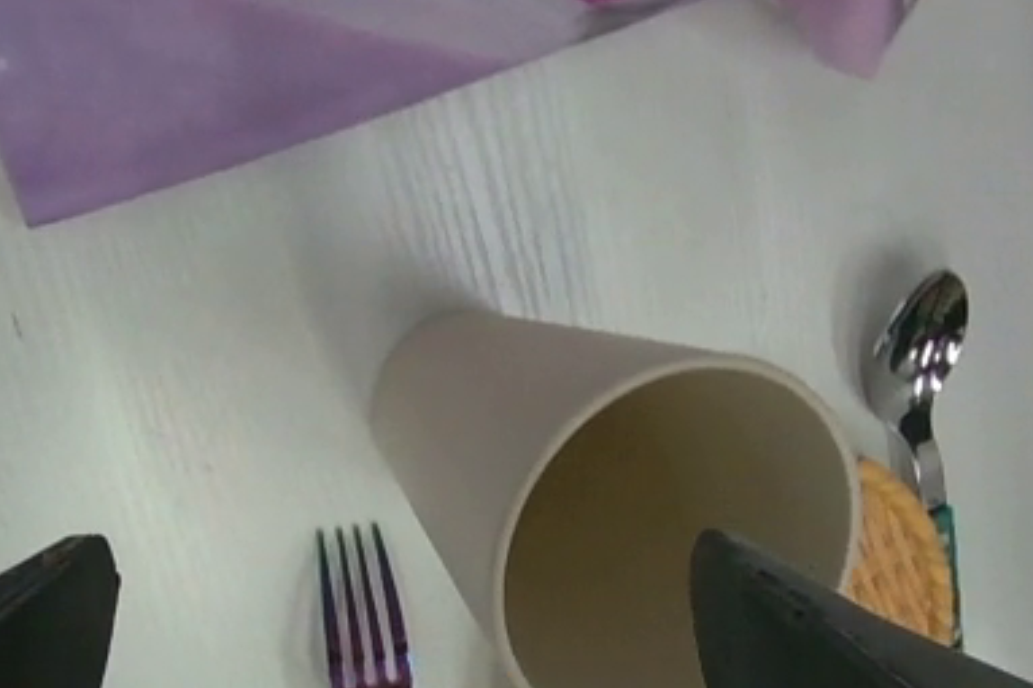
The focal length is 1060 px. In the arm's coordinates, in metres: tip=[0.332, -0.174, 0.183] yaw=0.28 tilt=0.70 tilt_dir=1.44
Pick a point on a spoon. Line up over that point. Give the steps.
Spoon: pixel (912, 357)
Going straight down, the gripper lands at: (220, 359)
Gap right in the image ≈ 0.236 m
Gap up in the image ≈ -0.012 m
Image right, in the arm's axes = (cos(yaw), sin(yaw)) = (cos(0.28), sin(0.28)) = (0.961, 0.276)
Image up, in the arm's axes = (-sin(yaw), cos(yaw)) = (-0.276, 0.961)
Move = gap right × image right + gap up × image up = 0.236 × (0.961, 0.276) + (-0.012) × (-0.276, 0.961) = (0.230, 0.054) m
Target = tip + move = (0.332, -0.174) + (0.230, 0.054) = (0.562, -0.120) m
Length of the move = √(0.230² + 0.054²) = 0.236 m
Already lined up (within 0.02 m)? 0.236 ≥ 0.02, so no
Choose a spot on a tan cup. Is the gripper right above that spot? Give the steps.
Tan cup: pixel (476, 419)
Going straight down, the gripper lands at: (220, 359)
Gap right in the image ≈ 0.042 m
Gap up in the image ≈ -0.001 m
Image right, in the arm's axes = (cos(yaw), sin(yaw)) = (cos(0.28), sin(0.28)) = (0.961, 0.276)
Image up, in the arm's axes = (-sin(yaw), cos(yaw)) = (-0.276, 0.961)
Move = gap right × image right + gap up × image up = 0.042 × (0.961, 0.276) + (-0.001) × (-0.276, 0.961) = (0.041, 0.011) m
Target = tip + move = (0.332, -0.174) + (0.041, 0.011) = (0.373, -0.163) m
Length of the move = √(0.041² + 0.011²) = 0.042 m
Lined up (within 0.02 m)? 0.042 ≥ 0.02, so no
